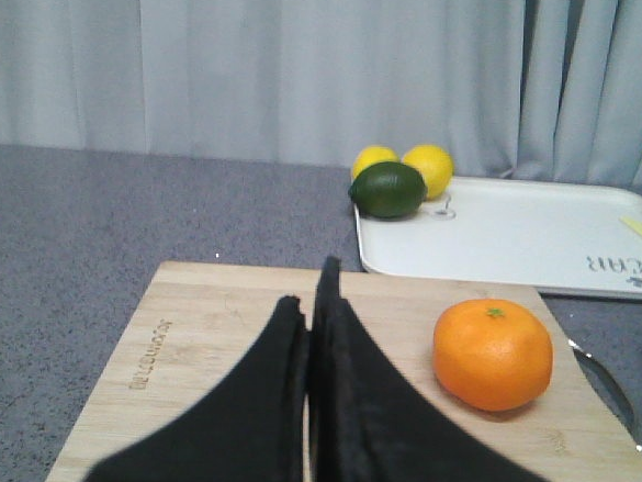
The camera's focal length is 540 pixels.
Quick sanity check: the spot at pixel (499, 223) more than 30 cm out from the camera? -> yes
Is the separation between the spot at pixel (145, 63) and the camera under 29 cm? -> no
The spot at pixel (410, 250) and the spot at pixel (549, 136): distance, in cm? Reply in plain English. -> Taking depth into account, the spot at pixel (410, 250) and the spot at pixel (549, 136) are 33.7 cm apart.
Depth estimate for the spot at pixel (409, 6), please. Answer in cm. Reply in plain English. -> From where the picture was taken, the spot at pixel (409, 6) is about 67.0 cm away.
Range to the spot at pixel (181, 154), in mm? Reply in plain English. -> The spot at pixel (181, 154) has a depth from the camera of 767 mm.
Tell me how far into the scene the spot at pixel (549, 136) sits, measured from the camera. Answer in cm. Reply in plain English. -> The depth of the spot at pixel (549, 136) is 75.2 cm.
